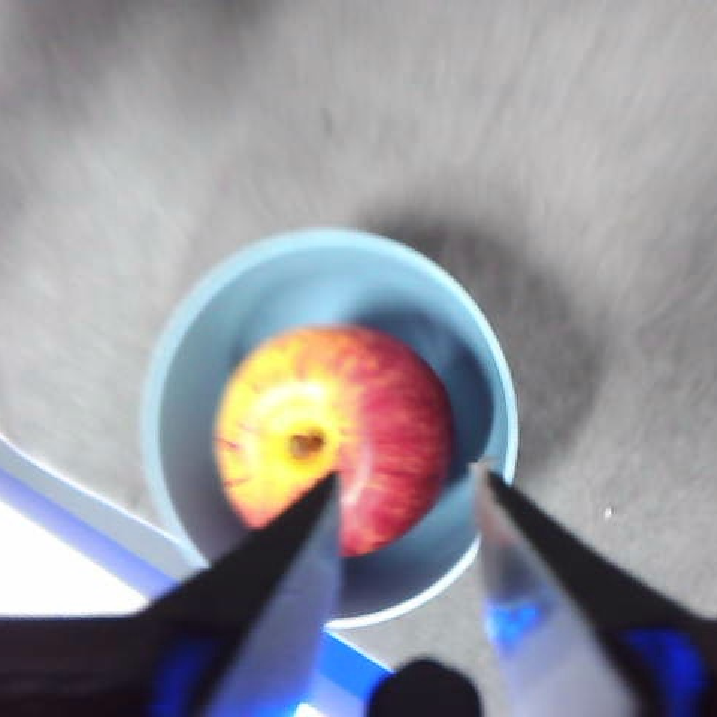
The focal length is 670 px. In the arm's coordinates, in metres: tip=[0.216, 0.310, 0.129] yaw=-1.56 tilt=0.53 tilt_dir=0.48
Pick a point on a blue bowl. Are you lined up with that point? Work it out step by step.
Blue bowl: pixel (302, 277)
Going straight down, the gripper lands at: (483, 462)
Gap right in the picture ≈ -0.060 m
Gap up in the picture ≈ 0.062 m
Picture right, in the arm's axes = (cos(yaw), sin(yaw)) = (cos(-1.56), sin(-1.56)) = (0.011, -1.000)
Picture up, in the arm's axes = (-sin(yaw), cos(yaw)) = (1.000, 0.011)
Move = gap right × picture right + gap up × picture up = -0.060 × (0.011, -1.000) + 0.062 × (1.000, 0.011) = (0.061, 0.061) m
Target = tip + move = (0.216, 0.310) + (0.061, 0.061) = (0.277, 0.371) m
Distance to move = √(0.061² + 0.061²) = 0.086 m
Lined up (within 0.02 m)? 0.086 ≥ 0.02, so no
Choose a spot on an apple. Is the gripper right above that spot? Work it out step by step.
Apple: pixel (341, 399)
Going straight down, the gripper lands at: (483, 462)
Gap right in the picture ≈ -0.034 m
Gap up in the picture ≈ 0.019 m
Picture right, in the arm's axes = (cos(yaw), sin(yaw)) = (cos(-1.56), sin(-1.56)) = (0.011, -1.000)
Picture up, in the arm's axes = (-sin(yaw), cos(yaw)) = (1.000, 0.011)
Move = gap right × picture right + gap up × picture up = -0.034 × (0.011, -1.000) + 0.019 × (1.000, 0.011) = (0.019, 0.034) m
Target = tip + move = (0.216, 0.310) + (0.019, 0.034) = (0.235, 0.344) m
Distance to move = √(0.019² + 0.034²) = 0.039 m
Lined up (within 0.02 m)? 0.039 ≥ 0.02, so no
